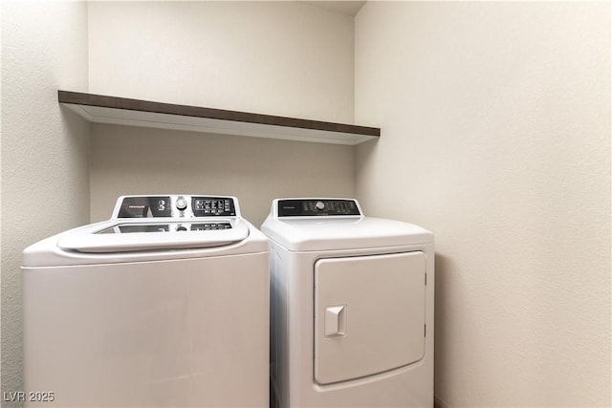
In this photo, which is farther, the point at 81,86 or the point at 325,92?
the point at 325,92

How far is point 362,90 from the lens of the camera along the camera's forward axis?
6.28ft

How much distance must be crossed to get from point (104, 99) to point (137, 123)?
0.37m

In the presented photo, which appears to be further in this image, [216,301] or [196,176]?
[196,176]

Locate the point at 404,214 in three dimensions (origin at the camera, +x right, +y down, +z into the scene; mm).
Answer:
(551, 59, 1506)

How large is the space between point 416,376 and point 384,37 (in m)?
1.82

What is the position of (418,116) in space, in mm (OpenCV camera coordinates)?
(577, -452, 1375)

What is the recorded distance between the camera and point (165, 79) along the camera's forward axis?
1592 millimetres

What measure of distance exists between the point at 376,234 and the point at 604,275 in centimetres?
63

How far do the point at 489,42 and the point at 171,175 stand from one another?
1691 mm

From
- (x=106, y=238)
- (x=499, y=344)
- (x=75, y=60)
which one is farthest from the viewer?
(x=75, y=60)

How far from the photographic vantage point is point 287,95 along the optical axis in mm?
1857

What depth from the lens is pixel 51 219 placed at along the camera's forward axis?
3.41 feet

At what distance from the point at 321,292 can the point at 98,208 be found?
4.52 feet

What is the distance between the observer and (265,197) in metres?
1.83

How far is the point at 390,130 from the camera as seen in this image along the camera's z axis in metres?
1.60

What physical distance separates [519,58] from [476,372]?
1.19 meters

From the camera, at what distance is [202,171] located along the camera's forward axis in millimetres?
1688

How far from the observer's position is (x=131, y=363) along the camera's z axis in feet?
2.41

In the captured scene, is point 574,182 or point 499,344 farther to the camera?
point 499,344

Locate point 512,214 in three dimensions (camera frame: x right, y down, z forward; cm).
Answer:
(73, 4, 95)

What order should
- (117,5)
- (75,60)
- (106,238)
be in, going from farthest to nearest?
1. (117,5)
2. (75,60)
3. (106,238)

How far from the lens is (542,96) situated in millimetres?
857
